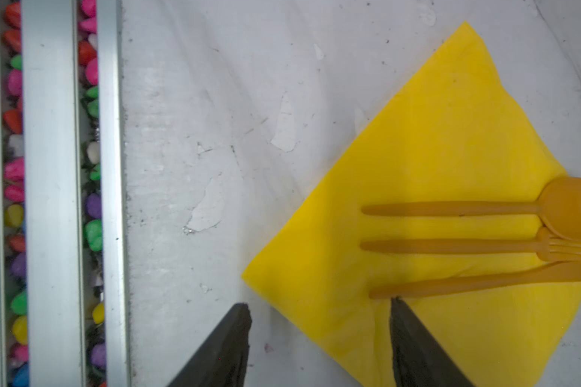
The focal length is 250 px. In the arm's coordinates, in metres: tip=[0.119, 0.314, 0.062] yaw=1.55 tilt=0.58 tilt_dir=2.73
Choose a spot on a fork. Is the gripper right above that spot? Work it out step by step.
Fork: pixel (554, 249)
Where the gripper would land: (293, 274)
Gap right in the picture: about 0.184 m
Gap up in the picture: about 0.002 m
Picture right, in the arm's axes = (cos(yaw), sin(yaw)) = (cos(1.55), sin(1.55)) = (0.021, 1.000)
Picture up, in the arm's axes = (-sin(yaw), cos(yaw)) = (-1.000, 0.021)
Move = gap right * picture right + gap up * picture up = 0.184 * (0.021, 1.000) + 0.002 * (-1.000, 0.021) = (0.002, 0.184) m
Target = tip + move = (0.119, 0.314) + (0.002, 0.184) = (0.121, 0.498) m
Distance to move = sqrt(0.002^2 + 0.184^2) = 0.184 m
Lined up (within 0.02 m)? 0.184 >= 0.02, so no
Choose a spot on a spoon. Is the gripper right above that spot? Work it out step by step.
Spoon: pixel (571, 206)
Where the gripper would land: (293, 274)
Gap right in the picture: about 0.188 m
Gap up in the picture: about 0.030 m
Picture right, in the arm's axes = (cos(yaw), sin(yaw)) = (cos(1.55), sin(1.55)) = (0.021, 1.000)
Picture up, in the arm's axes = (-sin(yaw), cos(yaw)) = (-1.000, 0.021)
Move = gap right * picture right + gap up * picture up = 0.188 * (0.021, 1.000) + 0.030 * (-1.000, 0.021) = (-0.026, 0.189) m
Target = tip + move = (0.119, 0.314) + (-0.026, 0.189) = (0.093, 0.503) m
Distance to move = sqrt((-0.026)^2 + 0.189^2) = 0.191 m
Lined up (within 0.02 m)? 0.191 >= 0.02, so no
